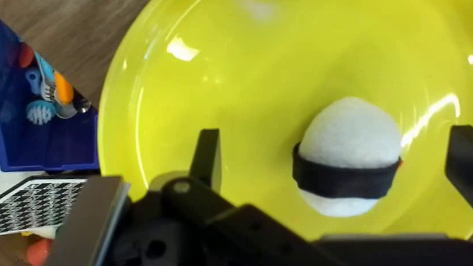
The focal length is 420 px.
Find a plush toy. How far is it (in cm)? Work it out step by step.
Location: (347, 150)
Opposite edges: (314, 208), (381, 109)
Size in pixels = √((381 − 314)² + (208 − 109)²) = 120 px
Physical size ≈ 5.0 cm
Depth = focal length × physical size / size in pixels = 420 × 5.0 / 120 = 17.5 cm
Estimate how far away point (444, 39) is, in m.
0.185
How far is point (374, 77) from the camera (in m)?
0.191
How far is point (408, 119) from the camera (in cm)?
20.0
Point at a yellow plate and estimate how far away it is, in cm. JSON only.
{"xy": [327, 10], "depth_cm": 17.7}
